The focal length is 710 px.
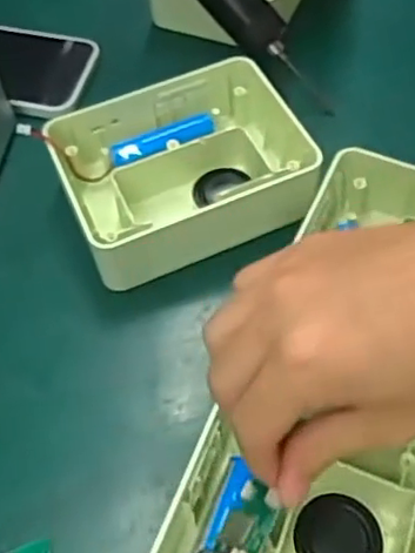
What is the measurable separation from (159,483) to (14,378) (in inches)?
3.86

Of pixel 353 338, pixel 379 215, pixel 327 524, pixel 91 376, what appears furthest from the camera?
pixel 379 215

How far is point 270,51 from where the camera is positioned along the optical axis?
460mm

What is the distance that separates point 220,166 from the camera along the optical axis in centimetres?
44.5

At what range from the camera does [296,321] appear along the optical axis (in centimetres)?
25.0

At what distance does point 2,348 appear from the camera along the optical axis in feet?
1.31

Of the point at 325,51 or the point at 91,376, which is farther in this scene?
the point at 325,51

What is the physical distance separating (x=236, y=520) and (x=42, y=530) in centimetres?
10.2

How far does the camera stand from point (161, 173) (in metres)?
0.43

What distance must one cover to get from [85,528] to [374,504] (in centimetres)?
13.7

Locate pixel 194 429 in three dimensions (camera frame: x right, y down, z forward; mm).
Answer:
(-7, 77, 369)

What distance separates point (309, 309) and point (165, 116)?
0.24 m

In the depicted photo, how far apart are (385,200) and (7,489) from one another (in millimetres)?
265

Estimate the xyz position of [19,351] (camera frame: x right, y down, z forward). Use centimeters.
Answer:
(-10.4, 4.1, 39.9)

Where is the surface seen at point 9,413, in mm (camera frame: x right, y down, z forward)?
(-103, 71, 379)

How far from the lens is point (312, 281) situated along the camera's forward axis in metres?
0.26

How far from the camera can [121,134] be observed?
44.9 cm

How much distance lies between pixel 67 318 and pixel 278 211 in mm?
137

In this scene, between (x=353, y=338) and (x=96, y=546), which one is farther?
(x=96, y=546)

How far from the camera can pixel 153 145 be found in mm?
438

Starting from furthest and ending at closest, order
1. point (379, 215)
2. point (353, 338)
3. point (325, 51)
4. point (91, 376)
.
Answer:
point (325, 51) → point (379, 215) → point (91, 376) → point (353, 338)

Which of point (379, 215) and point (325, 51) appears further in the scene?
point (325, 51)

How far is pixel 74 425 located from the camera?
0.38m
